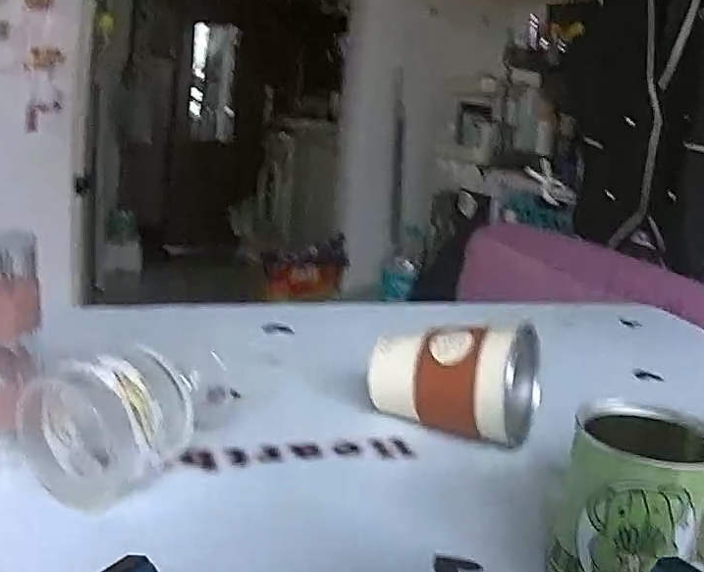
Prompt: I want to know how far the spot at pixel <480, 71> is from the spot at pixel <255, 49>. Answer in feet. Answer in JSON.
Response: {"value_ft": 7.4}

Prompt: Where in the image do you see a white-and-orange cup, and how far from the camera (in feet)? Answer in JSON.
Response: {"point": [459, 384], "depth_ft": 1.5}

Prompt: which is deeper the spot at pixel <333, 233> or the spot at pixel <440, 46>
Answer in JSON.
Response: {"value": "spot at pixel <333, 233>"}

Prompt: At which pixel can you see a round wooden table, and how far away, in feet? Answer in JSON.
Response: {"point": null, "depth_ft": null}

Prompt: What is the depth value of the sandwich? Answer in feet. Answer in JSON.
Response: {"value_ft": null}

